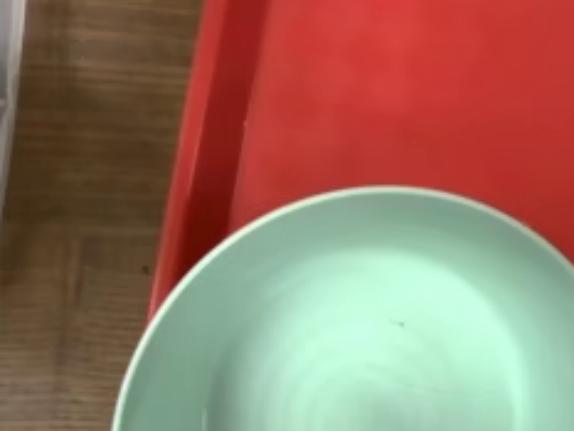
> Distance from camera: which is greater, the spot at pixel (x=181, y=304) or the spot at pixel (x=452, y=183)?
the spot at pixel (x=452, y=183)
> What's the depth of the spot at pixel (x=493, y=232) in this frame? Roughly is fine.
19 centimetres
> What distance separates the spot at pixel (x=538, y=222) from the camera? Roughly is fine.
23 centimetres
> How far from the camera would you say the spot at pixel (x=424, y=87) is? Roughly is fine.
23 centimetres
